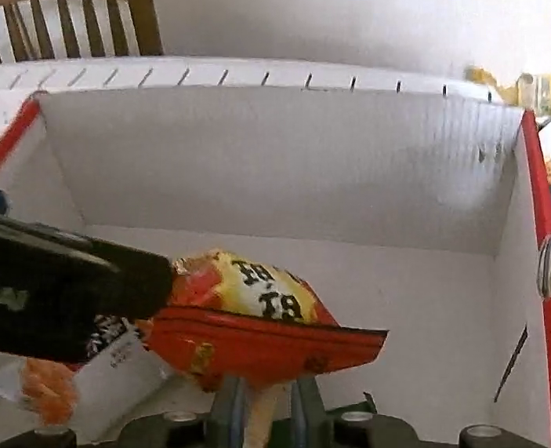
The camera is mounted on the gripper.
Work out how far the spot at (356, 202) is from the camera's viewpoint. Roughly 32.8 cm.
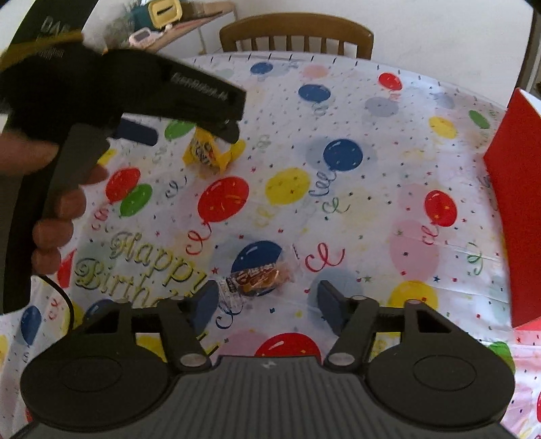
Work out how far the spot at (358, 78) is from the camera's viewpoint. Roughly 31.7 cm.
